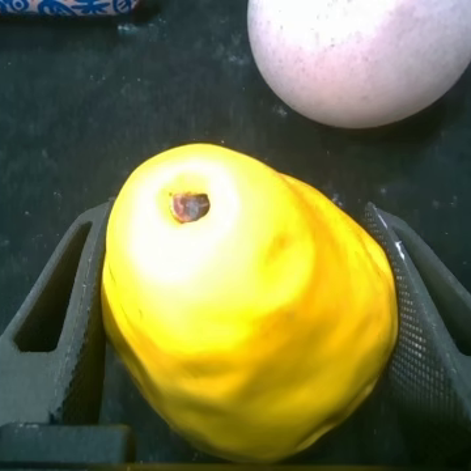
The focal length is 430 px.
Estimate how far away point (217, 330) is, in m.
0.07
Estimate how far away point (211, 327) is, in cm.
6.7
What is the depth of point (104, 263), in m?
0.10
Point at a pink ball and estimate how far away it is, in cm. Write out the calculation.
Pixel: (366, 52)
Edges: (255, 64), (469, 64)
Apparent size = 469 - 255 = 214 px
True size ≈ 6.0 cm
Depth = focal length · true size / apparent size = 430 · 6.0 / 214 = 12.1 cm
